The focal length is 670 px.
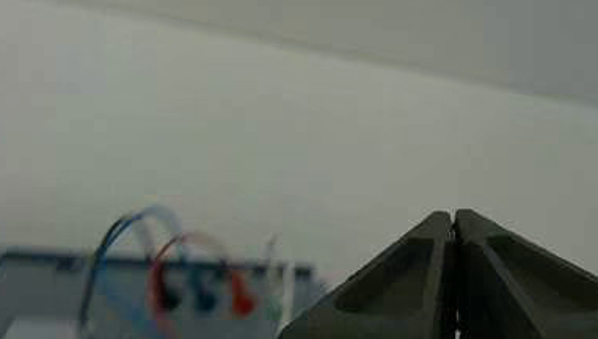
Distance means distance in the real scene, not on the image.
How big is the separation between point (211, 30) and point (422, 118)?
257 millimetres

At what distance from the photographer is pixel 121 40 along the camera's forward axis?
0.731 metres

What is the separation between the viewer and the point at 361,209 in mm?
546

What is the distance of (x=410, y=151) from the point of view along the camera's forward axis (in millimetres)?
583

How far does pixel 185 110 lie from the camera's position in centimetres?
64.8

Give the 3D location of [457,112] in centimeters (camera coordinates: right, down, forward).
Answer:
(14.9, -5.3, 60.8)

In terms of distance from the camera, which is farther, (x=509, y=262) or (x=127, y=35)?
(x=127, y=35)

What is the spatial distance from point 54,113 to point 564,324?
64.0cm

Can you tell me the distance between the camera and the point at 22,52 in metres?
0.734

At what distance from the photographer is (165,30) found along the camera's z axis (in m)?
0.736

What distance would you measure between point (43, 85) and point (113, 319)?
34.2cm

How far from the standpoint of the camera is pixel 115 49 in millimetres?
721

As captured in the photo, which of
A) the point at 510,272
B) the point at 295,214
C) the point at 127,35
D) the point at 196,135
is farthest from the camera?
the point at 127,35

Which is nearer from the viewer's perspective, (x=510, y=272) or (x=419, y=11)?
(x=510, y=272)

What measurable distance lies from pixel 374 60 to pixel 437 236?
0.559m

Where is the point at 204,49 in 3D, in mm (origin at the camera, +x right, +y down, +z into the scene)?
(-93, -125, 706)

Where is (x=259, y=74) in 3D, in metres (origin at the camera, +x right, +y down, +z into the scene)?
(-0.036, -0.095, 0.672)

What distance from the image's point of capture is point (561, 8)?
0.537 m

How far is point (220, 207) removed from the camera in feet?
1.854

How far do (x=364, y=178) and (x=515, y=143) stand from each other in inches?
5.49

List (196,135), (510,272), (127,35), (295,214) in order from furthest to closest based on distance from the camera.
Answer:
(127,35), (196,135), (295,214), (510,272)

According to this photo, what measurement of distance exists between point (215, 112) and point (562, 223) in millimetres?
327
